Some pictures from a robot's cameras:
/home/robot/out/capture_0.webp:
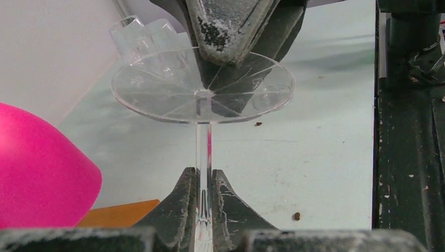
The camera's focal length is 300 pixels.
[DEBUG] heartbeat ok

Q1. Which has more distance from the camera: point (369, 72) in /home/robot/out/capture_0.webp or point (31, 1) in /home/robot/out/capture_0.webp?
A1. point (31, 1) in /home/robot/out/capture_0.webp

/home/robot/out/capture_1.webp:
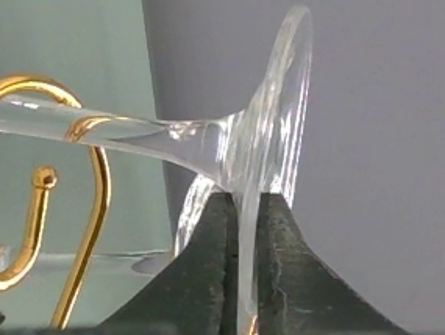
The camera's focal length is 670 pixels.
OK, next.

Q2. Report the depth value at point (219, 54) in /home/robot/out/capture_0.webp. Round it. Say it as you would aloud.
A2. four inches

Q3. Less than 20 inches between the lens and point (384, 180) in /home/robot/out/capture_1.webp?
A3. no

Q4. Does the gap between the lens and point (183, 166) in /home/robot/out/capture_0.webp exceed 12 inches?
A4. yes

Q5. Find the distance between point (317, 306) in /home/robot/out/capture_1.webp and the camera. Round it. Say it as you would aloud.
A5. three inches

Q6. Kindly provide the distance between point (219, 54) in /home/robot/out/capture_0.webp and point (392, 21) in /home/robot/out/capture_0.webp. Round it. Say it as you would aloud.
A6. eighteen inches

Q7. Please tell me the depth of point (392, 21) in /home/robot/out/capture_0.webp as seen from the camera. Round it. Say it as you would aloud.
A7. eighteen inches

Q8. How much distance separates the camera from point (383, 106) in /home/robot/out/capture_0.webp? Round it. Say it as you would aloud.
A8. seventeen inches

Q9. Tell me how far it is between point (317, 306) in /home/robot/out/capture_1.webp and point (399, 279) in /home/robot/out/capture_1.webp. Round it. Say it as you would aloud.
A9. thirty-three inches

